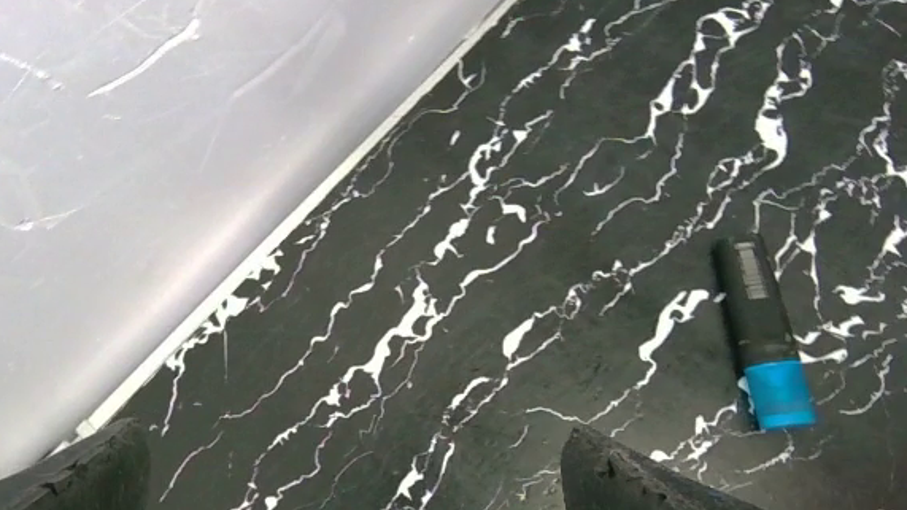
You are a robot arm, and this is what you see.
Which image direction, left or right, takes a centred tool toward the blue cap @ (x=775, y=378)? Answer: right
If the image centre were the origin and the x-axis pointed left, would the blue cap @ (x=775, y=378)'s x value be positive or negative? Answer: negative
